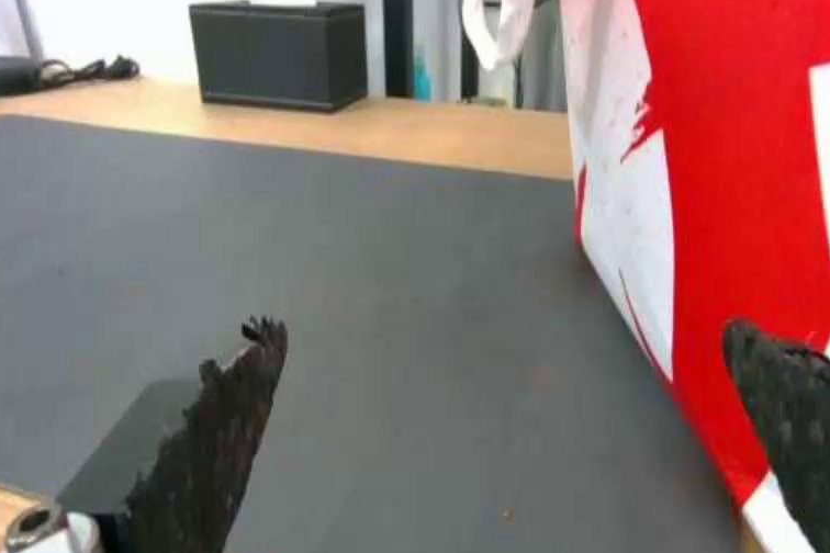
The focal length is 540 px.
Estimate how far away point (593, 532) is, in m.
0.217
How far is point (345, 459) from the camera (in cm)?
24.4
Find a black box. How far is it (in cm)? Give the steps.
Pixel: (266, 56)
Edge pixels: (196, 55), (366, 57)
Span in the image = √((366 - 196)² + (57 - 55)²) = 170 px
Physical span ≈ 23.0 cm
Distance = focal length × physical span / span in the image = 540 × 23.0 / 170 = 73.1 cm
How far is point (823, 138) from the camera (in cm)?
13.6
